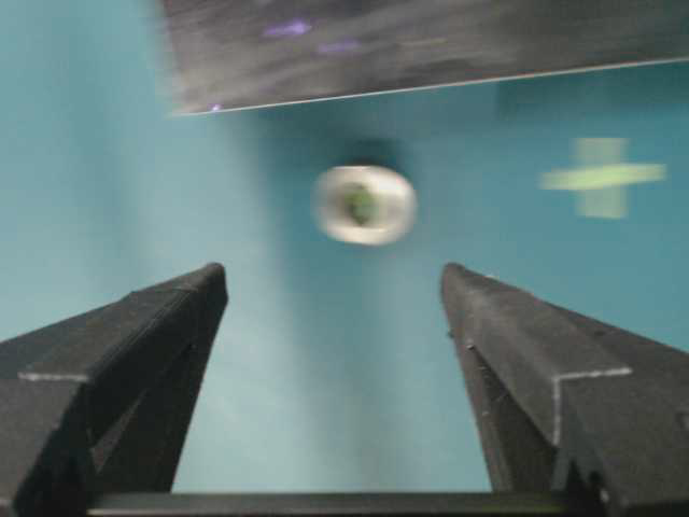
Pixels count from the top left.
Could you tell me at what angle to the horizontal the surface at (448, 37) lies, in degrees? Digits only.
3
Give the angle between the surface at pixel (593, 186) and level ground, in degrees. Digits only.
0
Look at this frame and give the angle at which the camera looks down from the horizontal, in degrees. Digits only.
68
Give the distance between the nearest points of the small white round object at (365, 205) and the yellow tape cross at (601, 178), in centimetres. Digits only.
3.8
